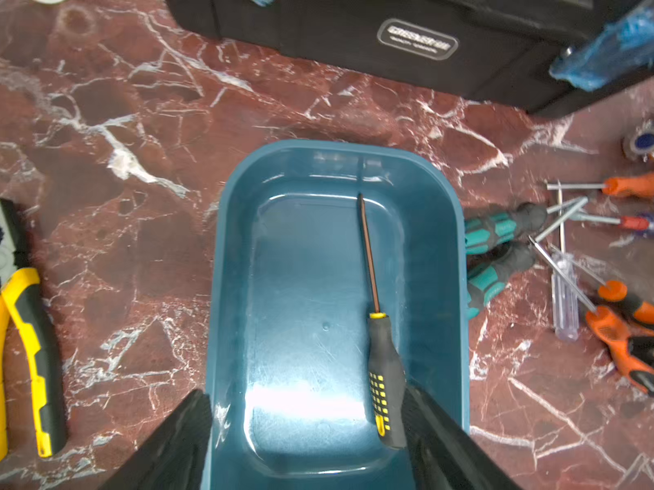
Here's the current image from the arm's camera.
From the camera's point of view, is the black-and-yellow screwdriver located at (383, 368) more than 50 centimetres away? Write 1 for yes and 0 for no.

0

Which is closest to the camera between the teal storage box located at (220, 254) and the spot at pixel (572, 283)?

the teal storage box located at (220, 254)

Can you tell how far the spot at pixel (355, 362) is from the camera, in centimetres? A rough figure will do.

23 centimetres

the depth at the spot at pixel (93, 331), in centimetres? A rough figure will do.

20 centimetres

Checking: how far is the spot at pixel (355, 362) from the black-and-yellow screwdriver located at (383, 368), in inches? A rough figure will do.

1 inch

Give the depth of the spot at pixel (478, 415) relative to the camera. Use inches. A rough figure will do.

10 inches

